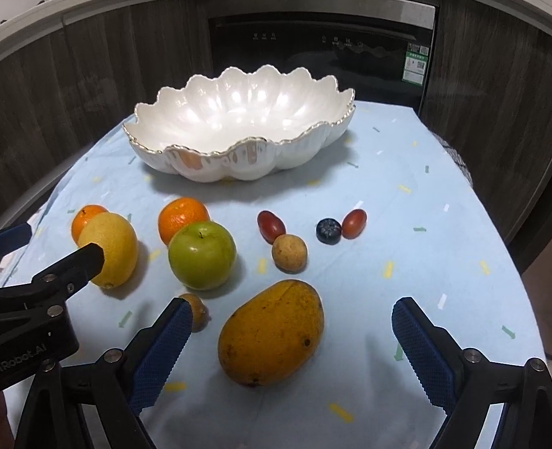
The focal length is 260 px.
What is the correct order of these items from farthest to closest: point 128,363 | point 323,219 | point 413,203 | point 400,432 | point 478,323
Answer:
point 413,203 > point 323,219 > point 478,323 > point 400,432 > point 128,363

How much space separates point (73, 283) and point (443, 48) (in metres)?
0.591

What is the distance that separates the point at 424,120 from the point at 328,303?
0.478m

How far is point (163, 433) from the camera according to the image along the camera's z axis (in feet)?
0.357

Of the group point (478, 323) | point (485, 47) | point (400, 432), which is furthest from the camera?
point (485, 47)

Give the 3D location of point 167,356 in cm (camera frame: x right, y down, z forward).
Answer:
(-4.2, 5.0, 8.6)

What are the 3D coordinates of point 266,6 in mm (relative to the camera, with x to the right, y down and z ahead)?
(-32, -516, 470)

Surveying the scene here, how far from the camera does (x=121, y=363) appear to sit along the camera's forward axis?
66mm

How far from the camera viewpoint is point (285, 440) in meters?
0.108

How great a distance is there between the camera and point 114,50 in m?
0.445

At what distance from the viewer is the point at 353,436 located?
106 millimetres

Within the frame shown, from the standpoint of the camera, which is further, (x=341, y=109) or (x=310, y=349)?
(x=341, y=109)

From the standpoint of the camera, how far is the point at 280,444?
0.351 feet

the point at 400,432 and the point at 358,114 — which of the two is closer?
the point at 400,432

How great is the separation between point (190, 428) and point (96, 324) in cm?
10.8

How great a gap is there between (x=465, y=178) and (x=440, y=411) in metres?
0.259

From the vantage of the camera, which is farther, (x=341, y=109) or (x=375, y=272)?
(x=341, y=109)

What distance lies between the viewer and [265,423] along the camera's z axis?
11.7cm

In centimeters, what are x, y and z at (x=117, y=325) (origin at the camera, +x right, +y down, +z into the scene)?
(-11.9, 7.4, 16.1)

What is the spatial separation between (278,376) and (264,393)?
0.023 metres

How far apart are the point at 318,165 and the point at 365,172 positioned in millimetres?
55

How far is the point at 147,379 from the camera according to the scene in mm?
69

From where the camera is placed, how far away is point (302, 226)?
0.744ft
